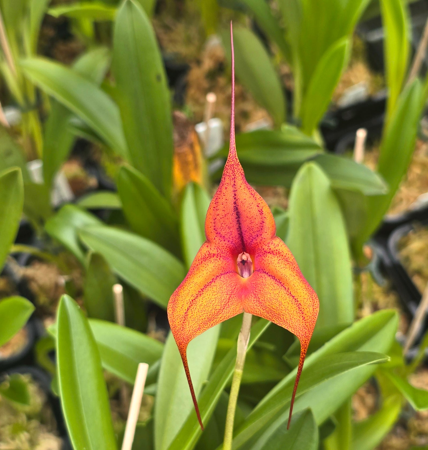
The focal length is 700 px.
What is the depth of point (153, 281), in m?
0.35
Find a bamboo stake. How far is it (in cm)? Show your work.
Location: (121, 322)
Edges: (117, 283), (125, 413)
Span in the image = sqrt((125 - 117)^2 + (413 - 283)^2) = 130 px
Actual span ≈ 6.3 cm
Depth = focal length * actual span / span in the image = 700 * 6.3 / 130 = 33.9 cm
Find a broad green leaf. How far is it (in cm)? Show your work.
Location: (394, 154)
Edges: (359, 250), (417, 80)
Span in the image = sqrt((417 - 359)^2 + (250 - 80)^2) = 180 px
Actual span ≈ 9.7 cm
Depth = focal length * actual span / span in the image = 700 * 9.7 / 180 = 37.7 cm
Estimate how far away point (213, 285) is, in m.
0.23
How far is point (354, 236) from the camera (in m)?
0.39
